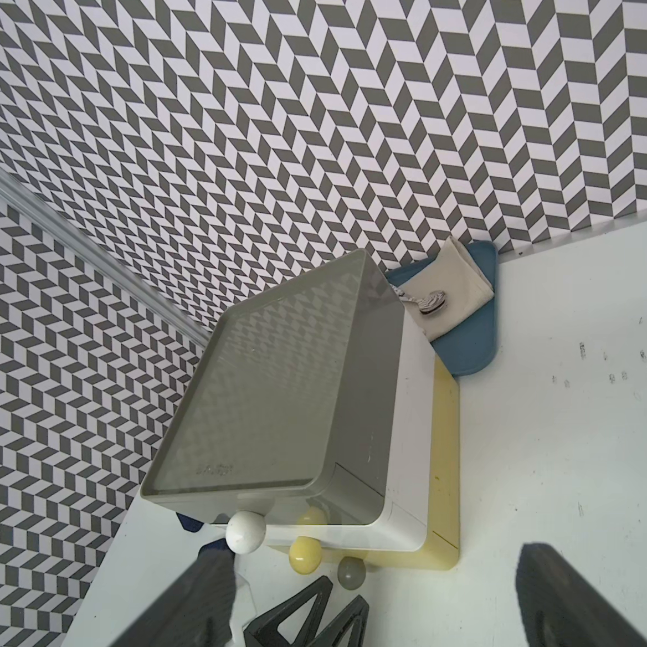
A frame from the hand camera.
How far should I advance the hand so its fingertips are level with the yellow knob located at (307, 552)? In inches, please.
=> 5.6
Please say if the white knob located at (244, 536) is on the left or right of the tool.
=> left
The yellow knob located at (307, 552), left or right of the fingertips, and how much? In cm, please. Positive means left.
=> 3.7
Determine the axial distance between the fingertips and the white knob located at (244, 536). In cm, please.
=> 11.5
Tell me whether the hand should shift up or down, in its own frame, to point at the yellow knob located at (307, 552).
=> down
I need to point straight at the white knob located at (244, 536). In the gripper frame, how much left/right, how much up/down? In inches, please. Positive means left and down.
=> [3.0, 5.5]
